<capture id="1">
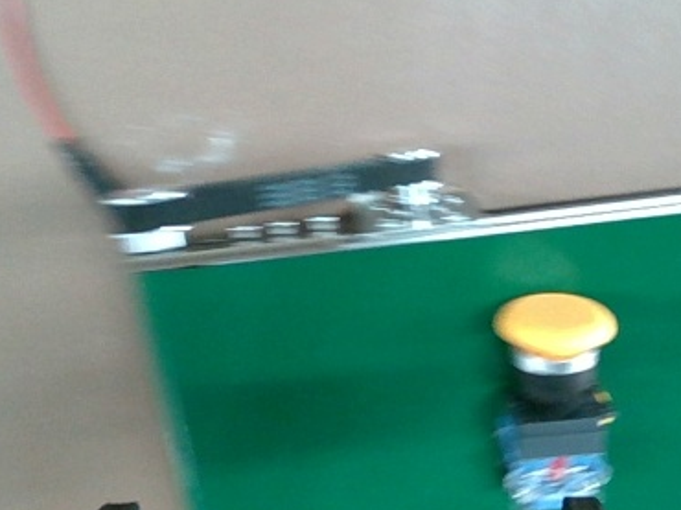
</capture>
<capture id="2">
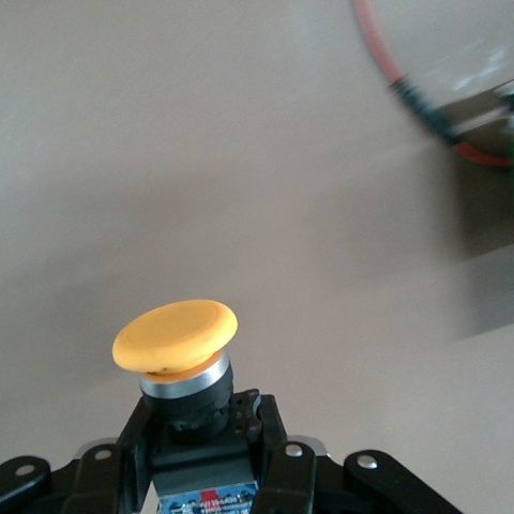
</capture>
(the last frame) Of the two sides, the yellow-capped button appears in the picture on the left.
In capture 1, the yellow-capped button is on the right.
